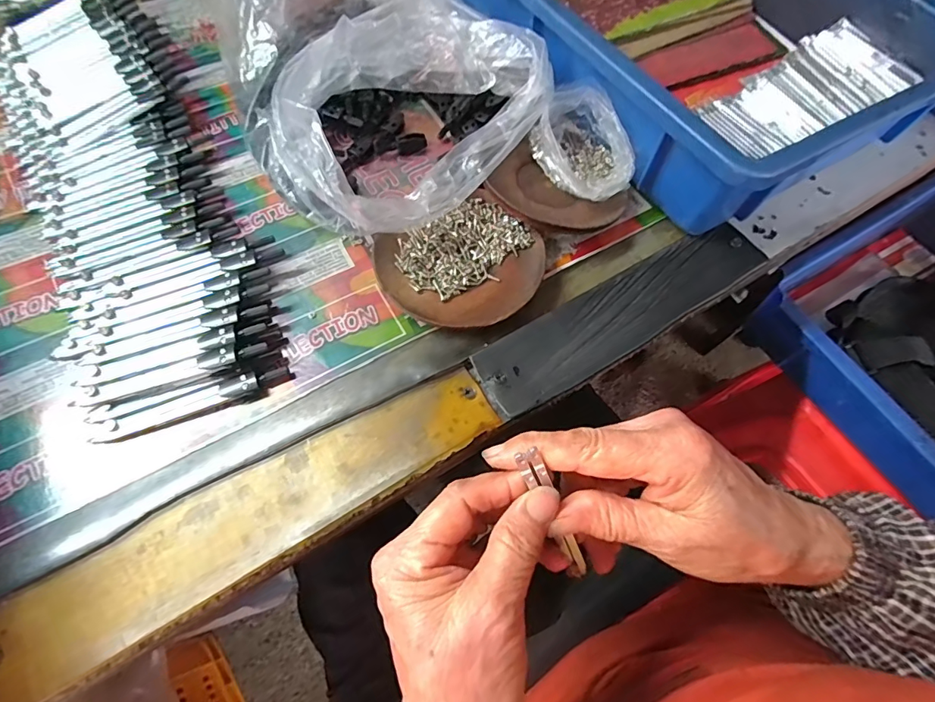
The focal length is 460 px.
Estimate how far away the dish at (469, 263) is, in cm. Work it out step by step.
Endpoints: (391, 299), (540, 234)
Real size ≈ 11.1 cm
Size in the image = √((540 - 391)² + (299 - 234)²) = 163 px
Distance from the camera = focal length · real size / size in the image = 460 · 11.1 / 163 = 31.3 cm
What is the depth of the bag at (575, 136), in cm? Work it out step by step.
Endpoints: (581, 83), (582, 199)
Real size ≈ 8.6 cm
Size in the image = √((582 - 581)² + (199 - 83)²) = 116 px
Distance from the camera = focal length · real size / size in the image = 460 · 8.6 / 116 = 34.1 cm
